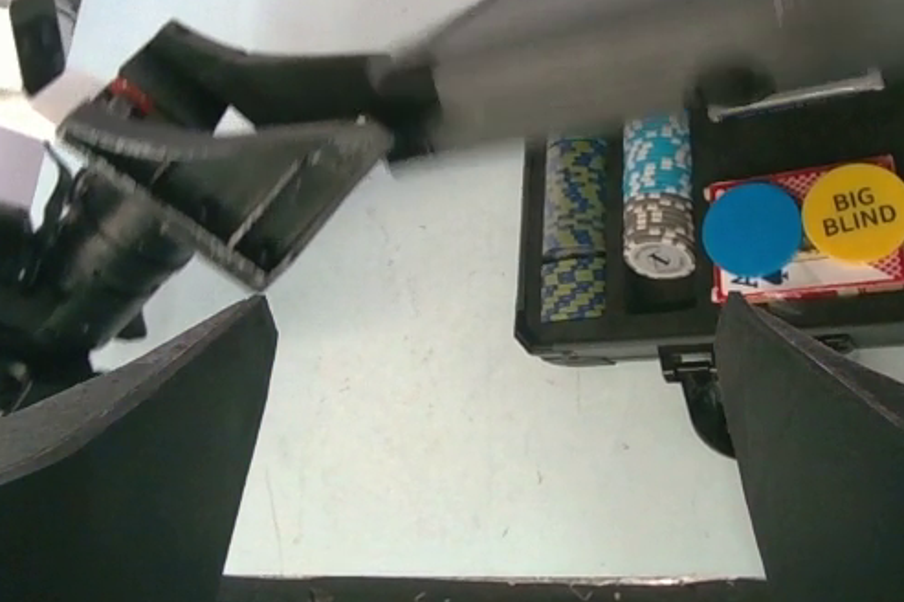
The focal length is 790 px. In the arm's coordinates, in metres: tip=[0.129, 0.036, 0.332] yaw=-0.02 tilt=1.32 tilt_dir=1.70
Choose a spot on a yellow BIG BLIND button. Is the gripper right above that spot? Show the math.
Yellow BIG BLIND button: at (857, 208)
Spot straight below the gripper: (811, 465)
Error right in the picture ≈ 0.048 m
Error up in the picture ≈ 0.111 m
Picture right, in the arm's axes = (cos(yaw), sin(yaw)) = (cos(-0.02), sin(-0.02)) = (1.000, -0.020)
Picture up, in the arm's axes = (-sin(yaw), cos(yaw)) = (0.020, 1.000)
Move = error right × picture right + error up × picture up = 0.048 × (1.000, -0.020) + 0.111 × (0.020, 1.000) = (0.050, 0.110) m
Target = tip + move = (0.129, 0.036) + (0.050, 0.110) = (0.179, 0.146) m
Length of the move = √(0.050² + 0.110²) = 0.121 m
Lined up (within 0.02 m)? 0.121 ≥ 0.02, so no
